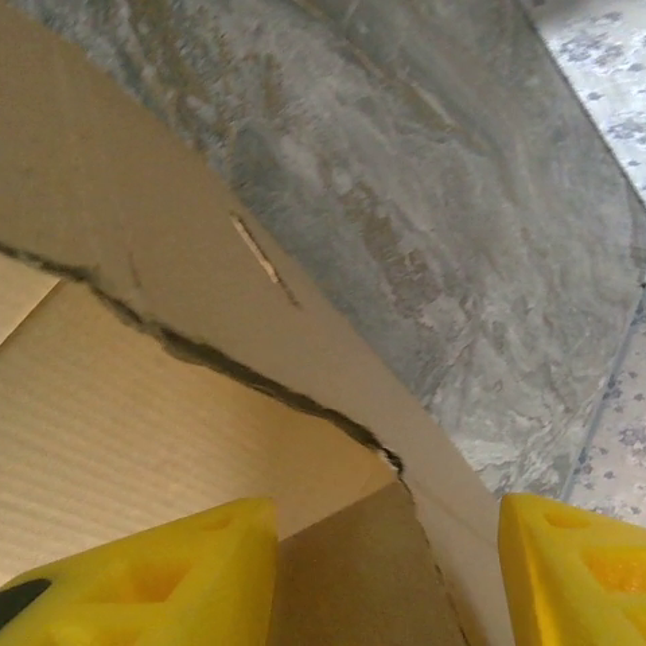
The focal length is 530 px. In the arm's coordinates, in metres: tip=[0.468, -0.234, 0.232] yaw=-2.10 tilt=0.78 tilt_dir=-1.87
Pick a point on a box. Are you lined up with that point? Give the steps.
Box: pixel (150, 376)
Where the gripper would land, going straight down: (80, 317)
Offset right in the image ~ 0.026 m
Offset up in the image ~ -0.035 m
Image right, in the arm's axes = (cos(yaw), sin(yaw)) = (cos(-2.10), sin(-2.10)) = (-0.505, -0.863)
Image up, in the arm's axes = (-sin(yaw), cos(yaw)) = (0.863, -0.505)
Move = offset right * image right + offset up * image up = 0.026 * (-0.505, -0.863) + (-0.035) * (0.863, -0.505) = (-0.043, -0.005) m
Target = tip + move = (0.468, -0.234) + (-0.043, -0.005) = (0.425, -0.239) m
Length of the move = sqrt((-0.043)**2 + (-0.005)**2) = 0.043 m
Lined up (within 0.02 m)? 0.043 >= 0.02, so no
